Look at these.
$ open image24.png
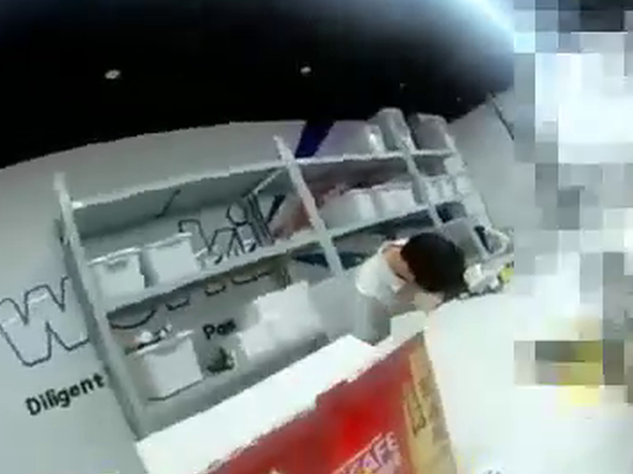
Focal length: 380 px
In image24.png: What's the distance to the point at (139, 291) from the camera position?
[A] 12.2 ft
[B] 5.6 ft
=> [B]
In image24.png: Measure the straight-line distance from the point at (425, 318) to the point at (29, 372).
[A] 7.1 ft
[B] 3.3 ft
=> [A]
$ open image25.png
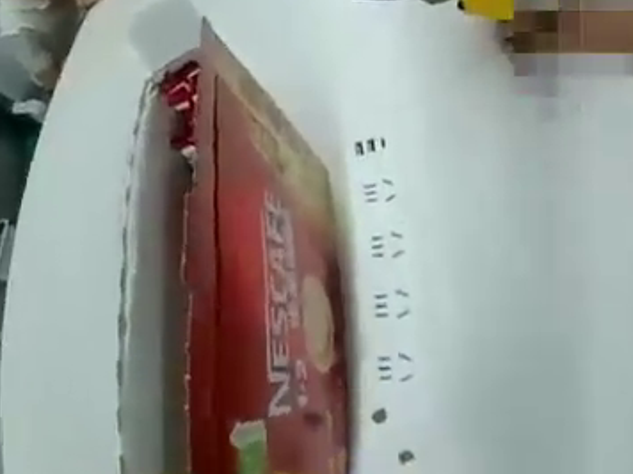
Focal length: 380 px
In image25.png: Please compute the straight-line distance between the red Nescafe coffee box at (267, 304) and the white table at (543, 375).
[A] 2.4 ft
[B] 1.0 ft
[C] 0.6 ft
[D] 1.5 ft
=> [C]
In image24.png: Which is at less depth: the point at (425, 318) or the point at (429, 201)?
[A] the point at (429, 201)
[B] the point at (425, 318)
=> [B]
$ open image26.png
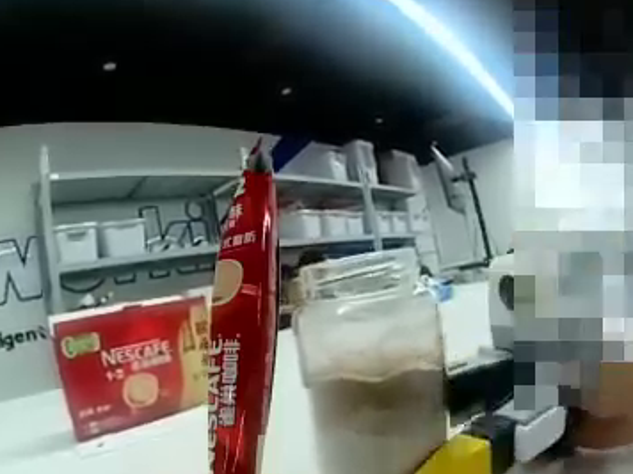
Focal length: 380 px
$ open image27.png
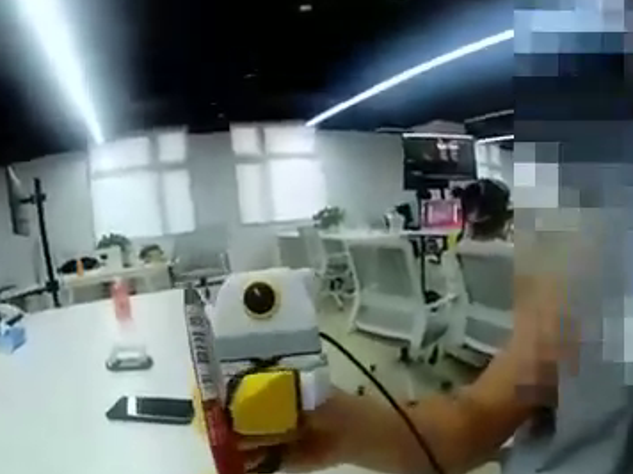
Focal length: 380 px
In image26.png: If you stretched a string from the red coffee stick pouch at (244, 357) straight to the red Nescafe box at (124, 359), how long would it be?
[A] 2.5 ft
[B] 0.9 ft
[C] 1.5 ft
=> [C]
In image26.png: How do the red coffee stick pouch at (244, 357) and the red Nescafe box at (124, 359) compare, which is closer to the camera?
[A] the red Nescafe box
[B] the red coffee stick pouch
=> [B]
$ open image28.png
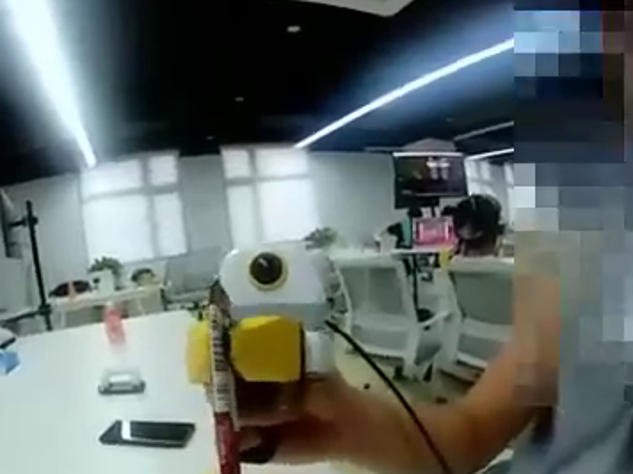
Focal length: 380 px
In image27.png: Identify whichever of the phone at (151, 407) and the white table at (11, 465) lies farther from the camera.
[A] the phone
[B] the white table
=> [A]
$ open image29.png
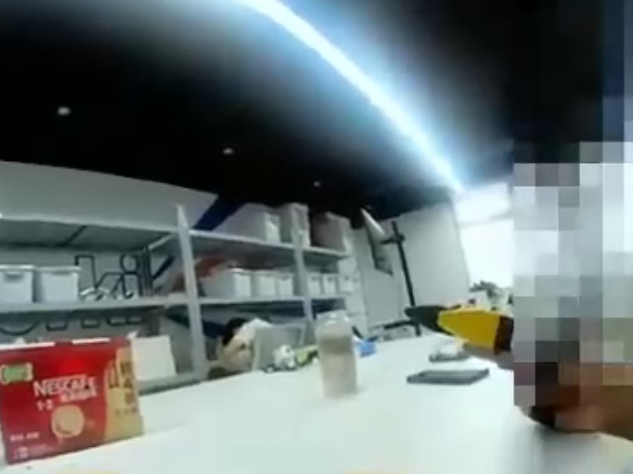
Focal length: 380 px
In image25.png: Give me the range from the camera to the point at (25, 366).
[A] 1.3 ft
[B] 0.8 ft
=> [A]
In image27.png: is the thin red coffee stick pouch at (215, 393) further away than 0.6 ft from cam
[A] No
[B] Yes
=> [A]
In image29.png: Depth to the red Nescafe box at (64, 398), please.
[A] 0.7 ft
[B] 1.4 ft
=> [B]
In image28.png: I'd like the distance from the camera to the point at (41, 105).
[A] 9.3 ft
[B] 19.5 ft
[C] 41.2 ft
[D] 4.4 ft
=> [A]
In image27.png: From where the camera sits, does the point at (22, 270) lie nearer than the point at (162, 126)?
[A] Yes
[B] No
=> [A]
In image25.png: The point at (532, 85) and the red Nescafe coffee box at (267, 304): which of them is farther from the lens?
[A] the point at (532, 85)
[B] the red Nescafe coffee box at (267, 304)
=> [A]
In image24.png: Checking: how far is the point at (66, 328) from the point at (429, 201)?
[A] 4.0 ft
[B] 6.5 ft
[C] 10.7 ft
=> [C]
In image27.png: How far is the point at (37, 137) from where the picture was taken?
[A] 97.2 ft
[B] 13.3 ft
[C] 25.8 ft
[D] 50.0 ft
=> [B]
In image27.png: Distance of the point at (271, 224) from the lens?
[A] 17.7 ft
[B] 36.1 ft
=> [A]
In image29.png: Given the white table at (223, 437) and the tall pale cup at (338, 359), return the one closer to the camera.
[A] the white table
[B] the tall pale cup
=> [A]
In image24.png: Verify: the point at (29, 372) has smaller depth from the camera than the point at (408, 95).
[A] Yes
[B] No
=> [A]
